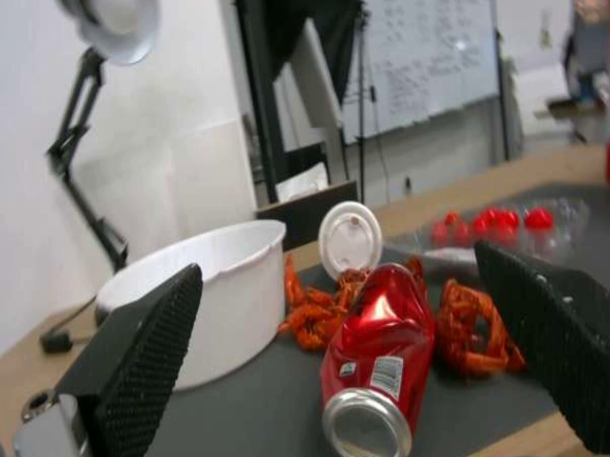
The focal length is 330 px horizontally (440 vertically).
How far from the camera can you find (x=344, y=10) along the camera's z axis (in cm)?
138.6

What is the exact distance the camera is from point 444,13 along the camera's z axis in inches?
102.66

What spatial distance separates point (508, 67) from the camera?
2.731m

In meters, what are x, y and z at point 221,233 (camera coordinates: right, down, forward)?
(-0.125, 0.006, 0.501)

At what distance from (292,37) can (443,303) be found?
90.3 cm

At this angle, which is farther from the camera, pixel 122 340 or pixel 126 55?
pixel 126 55

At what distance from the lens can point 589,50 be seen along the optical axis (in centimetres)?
130.4

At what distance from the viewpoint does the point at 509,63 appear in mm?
2721

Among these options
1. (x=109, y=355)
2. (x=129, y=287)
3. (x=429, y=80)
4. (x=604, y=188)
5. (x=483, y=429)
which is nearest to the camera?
(x=109, y=355)

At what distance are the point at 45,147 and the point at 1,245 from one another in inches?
6.93

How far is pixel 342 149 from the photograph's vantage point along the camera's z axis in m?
2.740

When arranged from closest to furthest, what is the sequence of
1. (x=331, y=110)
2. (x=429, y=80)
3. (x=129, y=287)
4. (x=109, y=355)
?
(x=109, y=355) → (x=129, y=287) → (x=331, y=110) → (x=429, y=80)

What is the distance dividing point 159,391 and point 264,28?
906 millimetres

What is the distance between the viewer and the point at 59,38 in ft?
2.145

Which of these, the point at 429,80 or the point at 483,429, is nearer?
the point at 483,429

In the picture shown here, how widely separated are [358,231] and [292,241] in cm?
27.0

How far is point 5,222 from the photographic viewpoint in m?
0.671

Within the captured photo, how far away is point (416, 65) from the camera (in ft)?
8.693

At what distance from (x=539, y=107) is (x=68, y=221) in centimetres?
220.7

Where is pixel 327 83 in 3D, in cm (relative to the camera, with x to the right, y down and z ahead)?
(8.9, -42.6, 129.6)

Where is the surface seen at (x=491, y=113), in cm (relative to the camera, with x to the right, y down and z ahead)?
(170.5, -78.8, 296.9)

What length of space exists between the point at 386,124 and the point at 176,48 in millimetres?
2249

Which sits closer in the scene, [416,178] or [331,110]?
[331,110]
